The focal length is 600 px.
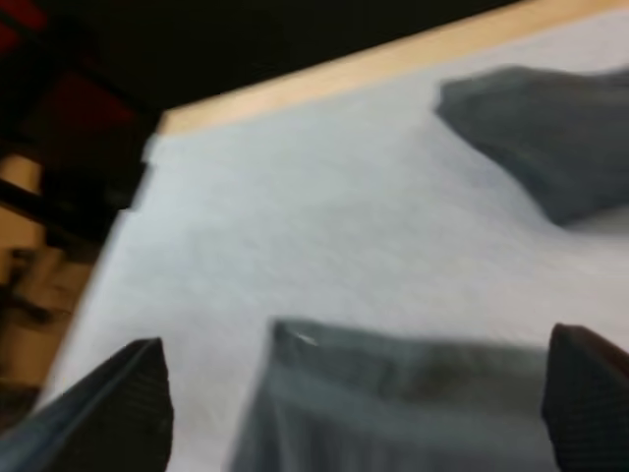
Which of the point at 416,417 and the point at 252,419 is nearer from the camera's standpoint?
the point at 416,417

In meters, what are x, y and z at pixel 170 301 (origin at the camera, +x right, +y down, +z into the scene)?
(-0.159, 0.059, 0.631)

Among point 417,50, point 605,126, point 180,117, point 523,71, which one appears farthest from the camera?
point 180,117

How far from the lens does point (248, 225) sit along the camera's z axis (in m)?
0.604

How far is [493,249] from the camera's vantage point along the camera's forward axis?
1.385 ft

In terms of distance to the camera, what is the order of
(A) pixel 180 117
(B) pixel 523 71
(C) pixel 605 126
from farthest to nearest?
(A) pixel 180 117 > (B) pixel 523 71 > (C) pixel 605 126

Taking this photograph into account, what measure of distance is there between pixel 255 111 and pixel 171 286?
0.217 m

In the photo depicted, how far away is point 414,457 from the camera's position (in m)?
0.397

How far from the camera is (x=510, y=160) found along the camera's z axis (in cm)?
41.0

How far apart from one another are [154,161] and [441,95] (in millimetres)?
439

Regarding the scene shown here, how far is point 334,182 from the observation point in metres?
0.551

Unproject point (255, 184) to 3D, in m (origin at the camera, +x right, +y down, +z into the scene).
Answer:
(-0.070, -0.064, 0.625)

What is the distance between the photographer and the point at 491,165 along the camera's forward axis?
0.449m

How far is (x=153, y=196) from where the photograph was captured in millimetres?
744

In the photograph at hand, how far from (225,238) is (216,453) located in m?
0.215

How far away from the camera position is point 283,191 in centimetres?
59.2

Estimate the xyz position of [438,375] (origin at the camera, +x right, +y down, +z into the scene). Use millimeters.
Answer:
(80, 89, 409)

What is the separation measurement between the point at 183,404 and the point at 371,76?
0.357m

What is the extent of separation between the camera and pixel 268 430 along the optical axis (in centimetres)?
47.9

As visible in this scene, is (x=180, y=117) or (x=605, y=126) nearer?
(x=605, y=126)

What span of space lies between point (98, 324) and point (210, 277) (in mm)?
179

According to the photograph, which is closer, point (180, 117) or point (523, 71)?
point (523, 71)

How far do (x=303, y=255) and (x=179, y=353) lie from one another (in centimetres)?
16.3
